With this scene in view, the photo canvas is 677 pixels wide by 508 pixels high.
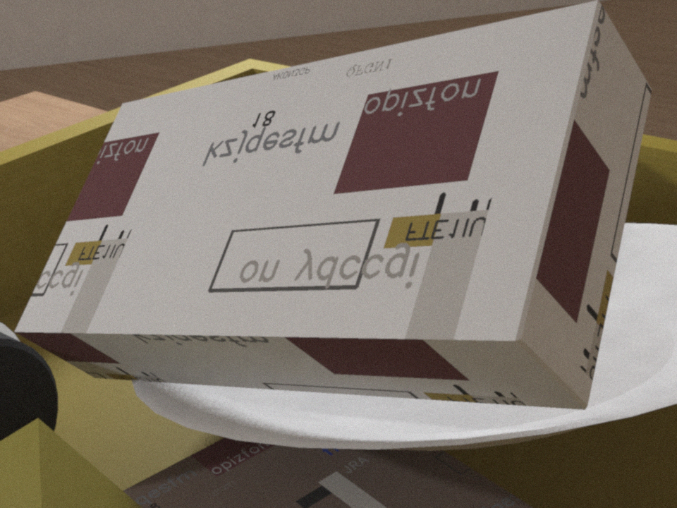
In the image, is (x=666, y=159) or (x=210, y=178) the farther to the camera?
(x=666, y=159)

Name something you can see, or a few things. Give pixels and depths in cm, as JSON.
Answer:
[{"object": "box", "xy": [363, 222], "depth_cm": 24.4}]

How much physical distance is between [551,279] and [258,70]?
38.1 cm

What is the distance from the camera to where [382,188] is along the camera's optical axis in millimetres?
246

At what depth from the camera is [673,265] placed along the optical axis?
1.255 feet

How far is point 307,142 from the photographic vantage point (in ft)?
0.90

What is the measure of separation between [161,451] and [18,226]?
148 millimetres

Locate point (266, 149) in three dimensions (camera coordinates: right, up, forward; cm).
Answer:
(-2.1, 3.0, 28.4)

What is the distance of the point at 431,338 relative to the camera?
21.2 centimetres

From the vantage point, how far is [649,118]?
103.58 inches

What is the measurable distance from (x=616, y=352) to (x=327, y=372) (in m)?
0.12

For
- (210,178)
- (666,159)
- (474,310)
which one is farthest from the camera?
(666,159)

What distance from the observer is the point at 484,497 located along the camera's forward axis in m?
0.30

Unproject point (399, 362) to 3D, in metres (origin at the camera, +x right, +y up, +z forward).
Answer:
(0.014, -0.025, 0.231)

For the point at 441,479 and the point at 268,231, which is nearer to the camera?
the point at 268,231

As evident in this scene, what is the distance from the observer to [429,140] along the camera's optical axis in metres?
0.24

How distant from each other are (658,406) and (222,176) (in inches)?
5.38

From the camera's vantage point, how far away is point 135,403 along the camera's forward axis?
0.40m
